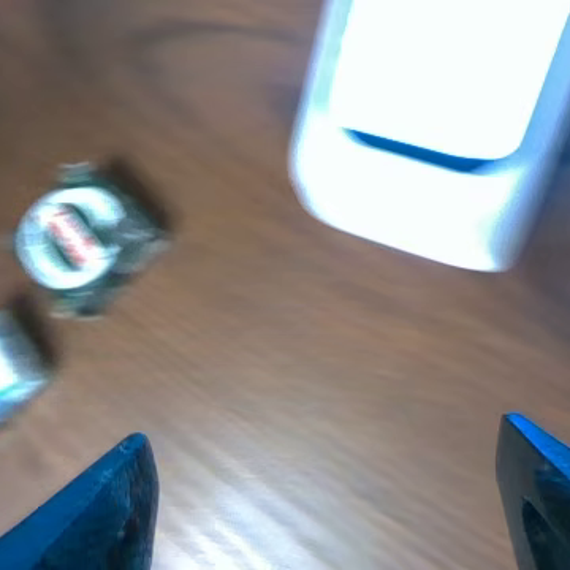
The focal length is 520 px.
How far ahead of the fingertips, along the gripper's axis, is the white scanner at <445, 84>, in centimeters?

About 12.4 cm

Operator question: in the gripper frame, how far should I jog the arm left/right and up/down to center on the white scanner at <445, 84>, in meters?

Right by 0.047 m, up by 0.059 m

